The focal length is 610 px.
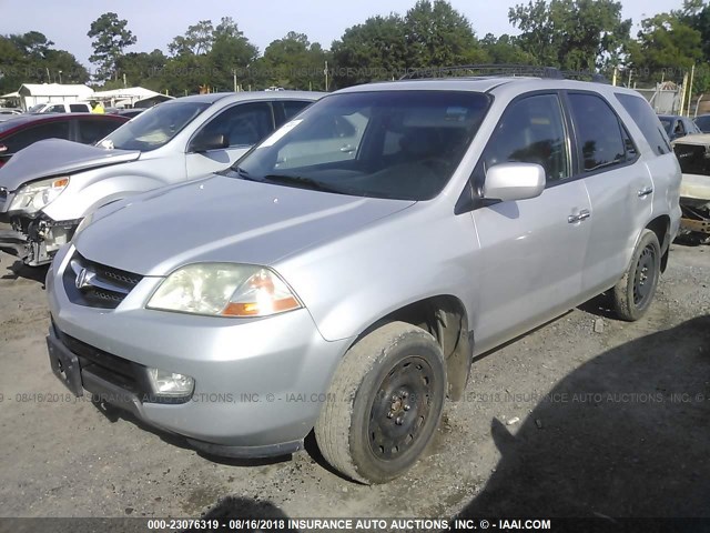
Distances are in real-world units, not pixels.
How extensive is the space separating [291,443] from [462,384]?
3.55ft

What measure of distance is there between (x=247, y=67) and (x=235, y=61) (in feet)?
12.4

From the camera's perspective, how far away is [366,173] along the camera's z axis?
10.7 ft

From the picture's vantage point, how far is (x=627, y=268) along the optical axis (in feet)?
14.6

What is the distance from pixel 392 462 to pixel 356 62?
6944cm

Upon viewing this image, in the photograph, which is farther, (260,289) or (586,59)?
(586,59)

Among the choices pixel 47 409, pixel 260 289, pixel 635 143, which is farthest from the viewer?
pixel 635 143

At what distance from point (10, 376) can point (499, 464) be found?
3065mm

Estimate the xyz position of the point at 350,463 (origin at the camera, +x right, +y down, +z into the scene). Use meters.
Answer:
(-0.02, 0.85, 2.64)

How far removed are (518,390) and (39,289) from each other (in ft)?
14.4

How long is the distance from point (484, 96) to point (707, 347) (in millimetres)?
2643

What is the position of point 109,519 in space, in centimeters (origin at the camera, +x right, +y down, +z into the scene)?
(-105, 108, 262)

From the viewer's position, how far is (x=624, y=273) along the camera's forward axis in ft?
14.7

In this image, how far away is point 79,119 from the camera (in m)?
8.49

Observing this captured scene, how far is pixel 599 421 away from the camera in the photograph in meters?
3.42

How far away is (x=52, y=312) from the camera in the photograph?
286 cm

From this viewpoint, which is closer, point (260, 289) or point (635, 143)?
point (260, 289)

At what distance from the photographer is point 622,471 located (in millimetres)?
2965

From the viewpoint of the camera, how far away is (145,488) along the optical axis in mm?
2820

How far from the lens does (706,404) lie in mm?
3623

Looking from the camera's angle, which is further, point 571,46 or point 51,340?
point 571,46

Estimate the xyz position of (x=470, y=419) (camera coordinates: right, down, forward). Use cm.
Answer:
(65, 86, 344)

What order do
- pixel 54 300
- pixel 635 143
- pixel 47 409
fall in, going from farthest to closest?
pixel 635 143 > pixel 47 409 > pixel 54 300
